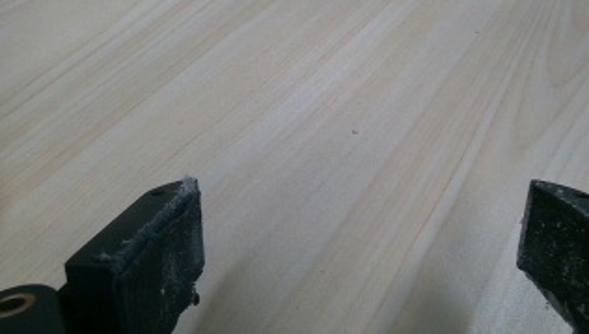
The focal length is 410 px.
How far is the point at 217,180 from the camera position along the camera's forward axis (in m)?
0.14

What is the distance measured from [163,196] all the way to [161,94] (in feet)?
0.26

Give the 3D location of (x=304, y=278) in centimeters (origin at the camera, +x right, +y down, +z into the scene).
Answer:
(0.3, 3.3, 11.8)

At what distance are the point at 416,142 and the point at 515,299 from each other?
0.06 metres

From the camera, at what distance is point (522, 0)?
0.613 feet

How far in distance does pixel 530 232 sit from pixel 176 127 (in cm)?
11.4

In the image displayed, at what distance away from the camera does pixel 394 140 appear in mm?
144

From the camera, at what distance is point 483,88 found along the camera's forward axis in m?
0.16

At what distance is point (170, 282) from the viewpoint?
8.0 centimetres

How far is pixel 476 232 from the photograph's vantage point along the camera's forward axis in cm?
12.5

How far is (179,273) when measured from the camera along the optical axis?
8.4 centimetres

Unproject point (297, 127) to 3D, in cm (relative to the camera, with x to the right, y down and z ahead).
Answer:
(0.1, -1.4, 14.6)

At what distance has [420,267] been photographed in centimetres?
11.9

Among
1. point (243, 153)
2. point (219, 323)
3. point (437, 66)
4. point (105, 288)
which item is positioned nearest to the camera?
point (105, 288)

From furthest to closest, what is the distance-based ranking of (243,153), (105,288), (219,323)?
1. (243,153)
2. (219,323)
3. (105,288)

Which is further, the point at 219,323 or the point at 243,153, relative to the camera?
the point at 243,153

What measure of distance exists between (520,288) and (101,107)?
152 mm

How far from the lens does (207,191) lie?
0.13 meters

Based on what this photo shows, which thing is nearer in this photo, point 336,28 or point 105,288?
point 105,288

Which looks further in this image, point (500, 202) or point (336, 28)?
point (336, 28)

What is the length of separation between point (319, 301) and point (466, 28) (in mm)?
136

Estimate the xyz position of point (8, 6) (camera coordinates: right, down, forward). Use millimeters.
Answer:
(-117, -66, 176)
